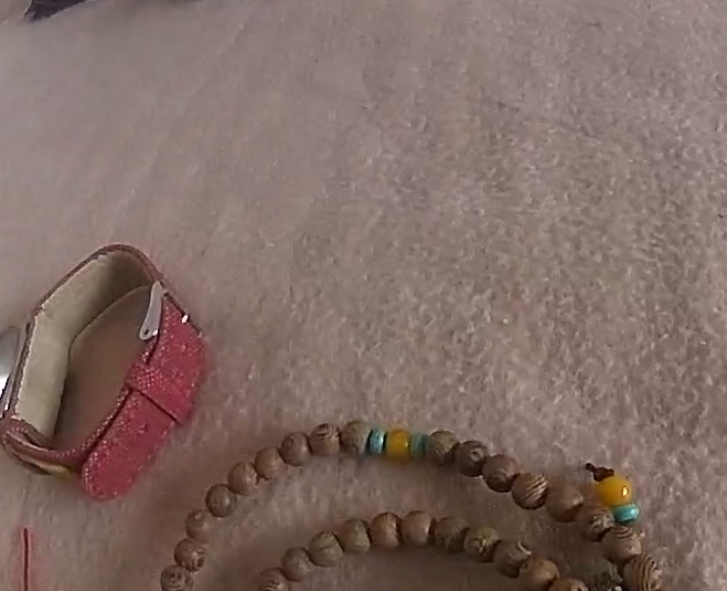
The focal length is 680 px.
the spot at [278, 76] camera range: 228 mm
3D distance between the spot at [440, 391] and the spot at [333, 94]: 115 mm
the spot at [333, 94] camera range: 212 mm
